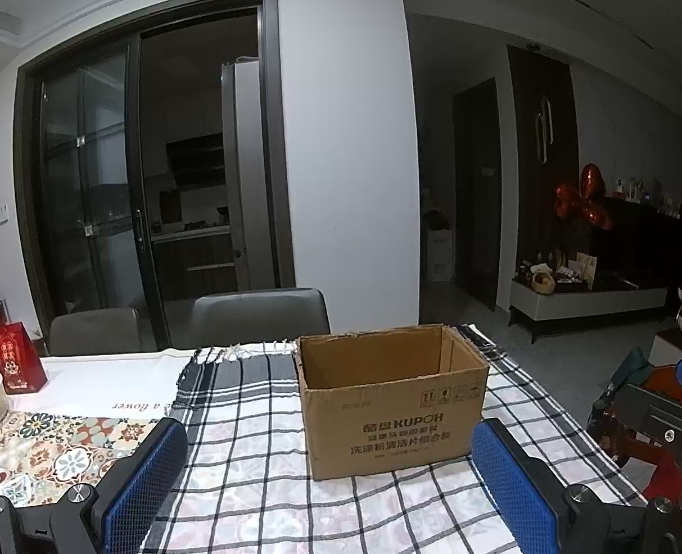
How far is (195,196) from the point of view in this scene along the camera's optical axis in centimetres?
364.4

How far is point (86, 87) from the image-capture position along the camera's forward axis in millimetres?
1289

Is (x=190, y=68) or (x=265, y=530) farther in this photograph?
(x=190, y=68)

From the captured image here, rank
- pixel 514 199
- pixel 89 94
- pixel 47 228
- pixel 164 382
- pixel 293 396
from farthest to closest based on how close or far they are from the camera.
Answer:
pixel 514 199
pixel 47 228
pixel 89 94
pixel 164 382
pixel 293 396

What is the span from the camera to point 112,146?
141.2 centimetres

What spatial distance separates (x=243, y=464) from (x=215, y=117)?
3.621 meters

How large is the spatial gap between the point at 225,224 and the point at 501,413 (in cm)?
330.1

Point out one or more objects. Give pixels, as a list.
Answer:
- red gift bag (16, 359)

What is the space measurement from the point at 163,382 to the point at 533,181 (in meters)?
2.718

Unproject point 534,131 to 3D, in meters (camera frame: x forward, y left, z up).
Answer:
(2.229, -1.495, 1.180)

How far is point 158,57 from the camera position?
2452mm

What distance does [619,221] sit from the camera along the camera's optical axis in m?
2.331

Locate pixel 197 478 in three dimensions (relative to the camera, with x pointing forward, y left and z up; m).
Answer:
(0.399, 0.205, -0.281)

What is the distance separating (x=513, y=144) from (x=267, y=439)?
2.722 meters

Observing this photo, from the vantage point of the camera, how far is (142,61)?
1376 millimetres

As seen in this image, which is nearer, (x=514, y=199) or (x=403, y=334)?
(x=403, y=334)

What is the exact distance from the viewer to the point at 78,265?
153.7cm

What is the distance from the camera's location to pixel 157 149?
323.9cm
